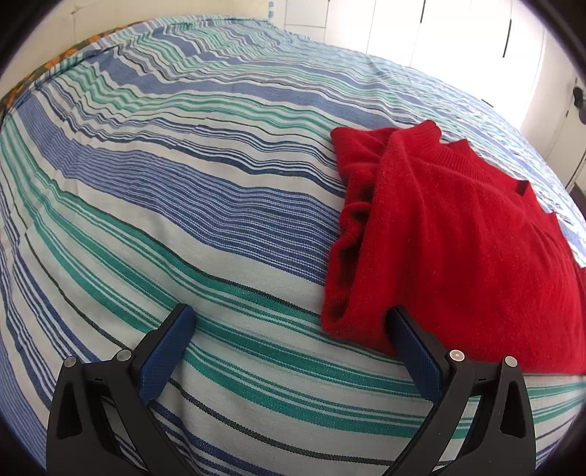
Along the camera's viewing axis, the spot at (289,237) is 5.0 inches out.
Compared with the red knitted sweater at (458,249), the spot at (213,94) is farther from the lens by 4.9 inches.
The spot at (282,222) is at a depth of 5.2 inches.
